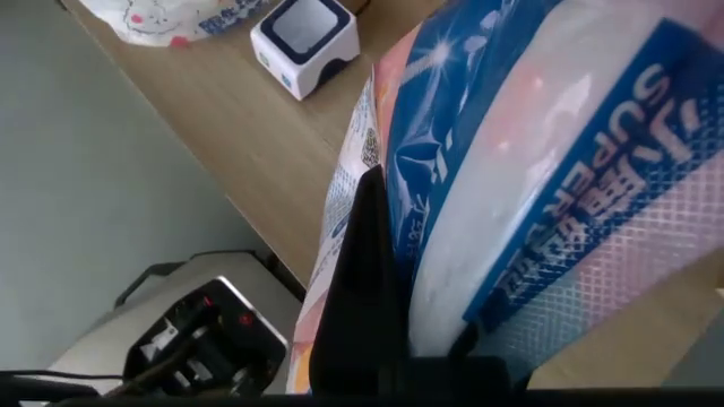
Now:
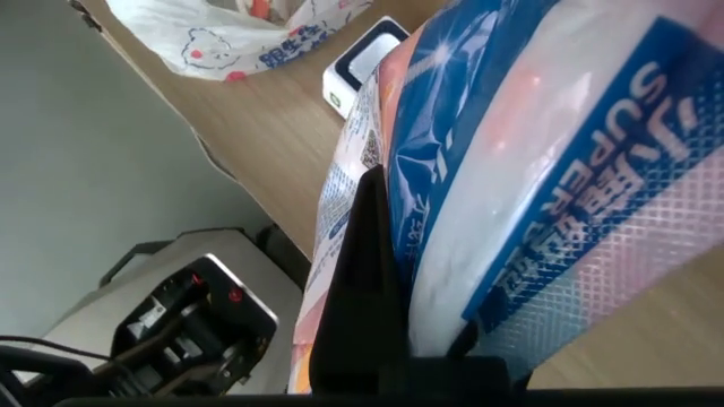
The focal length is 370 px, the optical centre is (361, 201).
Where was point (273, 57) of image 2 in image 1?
[211, 23]
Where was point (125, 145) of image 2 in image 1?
[119, 136]
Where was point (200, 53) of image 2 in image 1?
[140, 18]
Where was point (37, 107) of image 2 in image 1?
[40, 101]
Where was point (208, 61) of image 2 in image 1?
[149, 26]
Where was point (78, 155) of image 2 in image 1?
[75, 145]
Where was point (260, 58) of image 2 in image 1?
[200, 24]
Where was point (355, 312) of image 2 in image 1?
on the gripper
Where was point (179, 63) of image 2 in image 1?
[123, 29]
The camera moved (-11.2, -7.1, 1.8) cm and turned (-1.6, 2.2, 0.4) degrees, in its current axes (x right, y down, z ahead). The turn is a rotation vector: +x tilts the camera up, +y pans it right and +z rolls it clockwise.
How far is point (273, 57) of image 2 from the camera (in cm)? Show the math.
Same point in image 1: (211, 23)
Lens distortion: small
With the camera's turn undone = (211, 23) rotated by (1.6, -2.2, -0.4) degrees = (191, 8)
Parallax in x = 191 - 273 = -82 px
Pixels from centre = 191 - 361 = -170 px
Depth = (focal length * move right - pixels from centre * move ahead) / parallax = (370 * (-11.2) - (-170) * 1.8) / (-82) = (-4144 - (-306)) / (-82) = -3838 / (-82) = 46.8 cm
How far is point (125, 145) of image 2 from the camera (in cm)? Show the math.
Same point in image 1: (119, 136)
Lens distortion: small
With the camera's turn undone = (119, 136) rotated by (1.6, -2.2, -0.4) degrees = (96, 125)
Parallax in x = 96 - 125 = -29 px
Pixels from centre = 96 - 361 = -265 px
Depth = (focal length * move right - pixels from centre * move ahead) / parallax = (370 * (-11.2) - (-265) * 1.8) / (-29) = (-4144 - (-477)) / (-29) = -3667 / (-29) = 126.4 cm
